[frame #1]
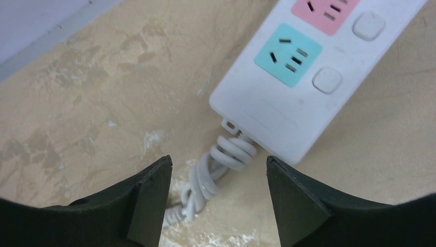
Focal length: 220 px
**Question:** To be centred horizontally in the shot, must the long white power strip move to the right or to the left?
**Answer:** left

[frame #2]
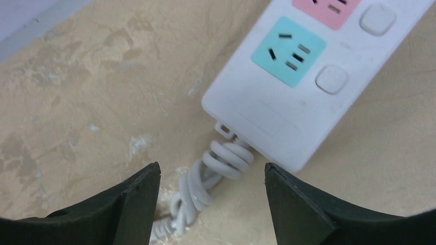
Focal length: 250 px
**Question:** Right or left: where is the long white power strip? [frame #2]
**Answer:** right

